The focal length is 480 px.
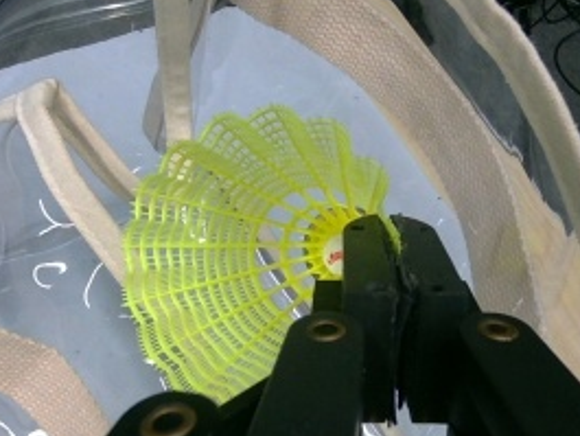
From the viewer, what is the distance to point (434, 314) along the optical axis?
0.076 m

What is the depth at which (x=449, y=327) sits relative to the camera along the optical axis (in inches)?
3.00

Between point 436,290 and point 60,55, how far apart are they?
1.008 ft

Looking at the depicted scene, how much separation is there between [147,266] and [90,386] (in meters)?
0.129

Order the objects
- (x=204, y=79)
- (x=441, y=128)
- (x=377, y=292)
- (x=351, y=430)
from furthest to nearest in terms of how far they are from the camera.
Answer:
(x=204, y=79) → (x=441, y=128) → (x=377, y=292) → (x=351, y=430)

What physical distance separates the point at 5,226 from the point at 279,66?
0.194m

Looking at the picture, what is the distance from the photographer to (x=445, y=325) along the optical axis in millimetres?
76

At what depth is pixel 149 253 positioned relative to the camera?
0.150 meters

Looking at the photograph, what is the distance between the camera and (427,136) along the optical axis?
16.4cm

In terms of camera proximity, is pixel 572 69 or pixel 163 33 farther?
pixel 572 69

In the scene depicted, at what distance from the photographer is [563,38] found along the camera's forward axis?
137.1 cm

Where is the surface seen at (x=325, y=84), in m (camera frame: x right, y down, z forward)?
(0.026, -0.095, 0.341)

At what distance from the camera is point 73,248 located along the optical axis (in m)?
0.264

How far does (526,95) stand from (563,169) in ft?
0.072

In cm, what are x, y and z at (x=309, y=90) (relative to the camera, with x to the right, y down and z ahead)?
(1.5, -8.9, 33.6)

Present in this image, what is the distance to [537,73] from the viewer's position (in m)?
0.104
